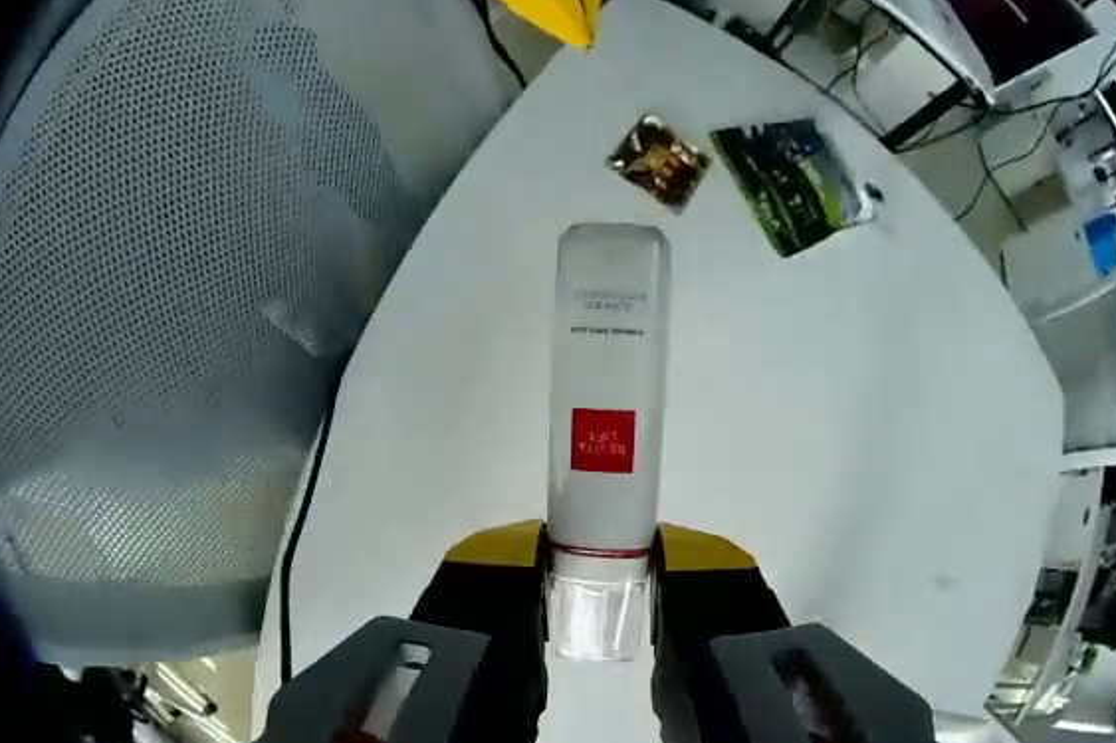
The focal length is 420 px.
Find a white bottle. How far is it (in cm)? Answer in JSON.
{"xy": [613, 264], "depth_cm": 9.7}
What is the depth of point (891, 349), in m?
0.30
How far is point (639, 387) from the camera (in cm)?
9.5
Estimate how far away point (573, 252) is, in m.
0.10
